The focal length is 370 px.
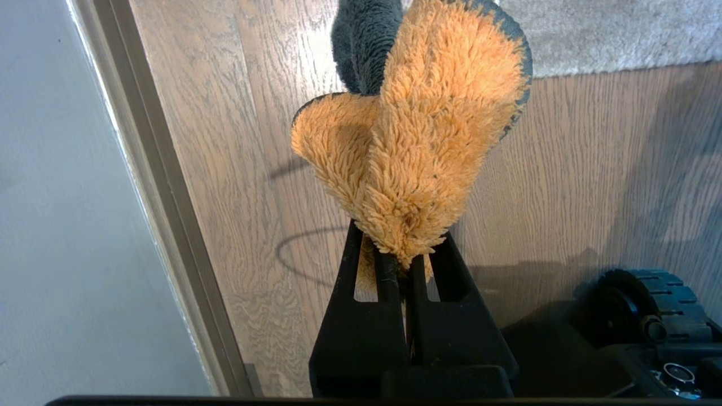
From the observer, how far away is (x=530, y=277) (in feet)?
1.769

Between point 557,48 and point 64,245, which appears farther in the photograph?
point 557,48

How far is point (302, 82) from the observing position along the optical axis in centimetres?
43.5

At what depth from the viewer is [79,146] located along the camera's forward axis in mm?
345

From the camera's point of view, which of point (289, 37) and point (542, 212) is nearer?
point (289, 37)

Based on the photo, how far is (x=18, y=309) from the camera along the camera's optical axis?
0.923 feet

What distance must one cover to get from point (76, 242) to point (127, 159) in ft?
0.359

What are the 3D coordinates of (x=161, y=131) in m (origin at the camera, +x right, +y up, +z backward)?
(-0.242, 0.098, -0.444)

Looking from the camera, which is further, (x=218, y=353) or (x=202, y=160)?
(x=218, y=353)

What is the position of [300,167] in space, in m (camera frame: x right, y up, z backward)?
(-0.078, 0.057, -0.479)

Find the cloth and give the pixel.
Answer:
(418, 141)

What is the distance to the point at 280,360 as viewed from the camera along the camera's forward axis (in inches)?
24.55

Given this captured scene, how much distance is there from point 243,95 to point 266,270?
252 mm

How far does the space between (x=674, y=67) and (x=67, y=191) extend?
64.4 centimetres

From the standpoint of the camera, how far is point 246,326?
59.4 cm

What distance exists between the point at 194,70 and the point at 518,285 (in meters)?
0.525

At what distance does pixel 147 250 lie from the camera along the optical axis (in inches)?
16.95

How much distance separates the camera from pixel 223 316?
0.570m
